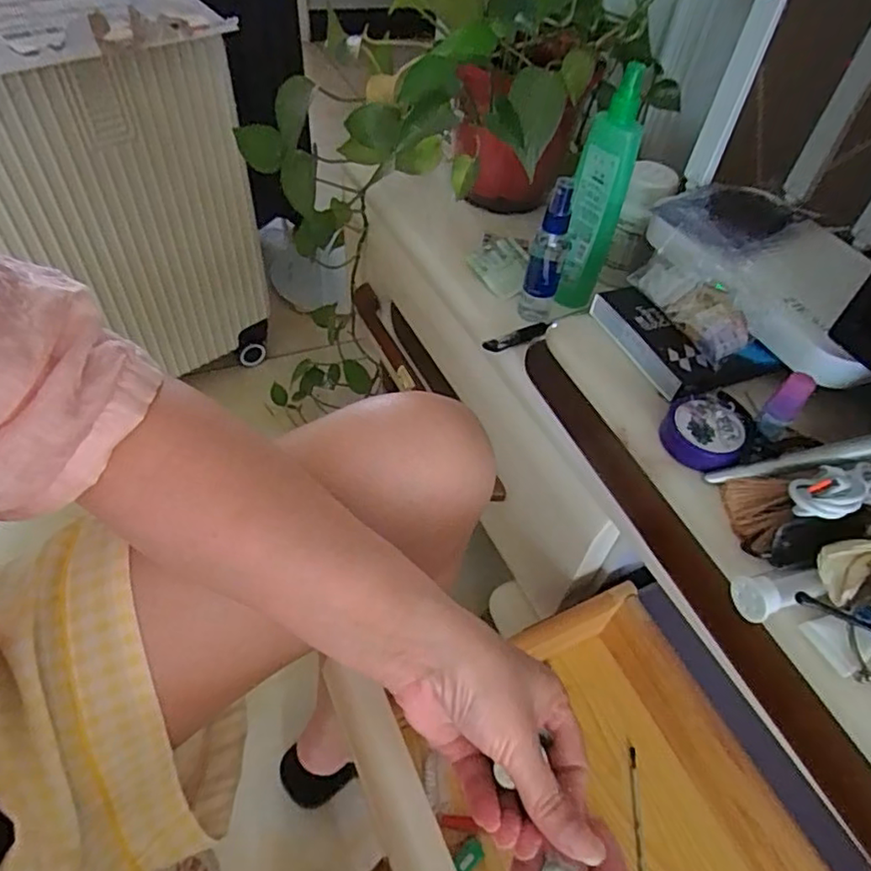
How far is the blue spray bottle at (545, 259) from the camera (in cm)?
55.0
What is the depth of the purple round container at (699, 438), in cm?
39.5
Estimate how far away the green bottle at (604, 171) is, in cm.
55.3
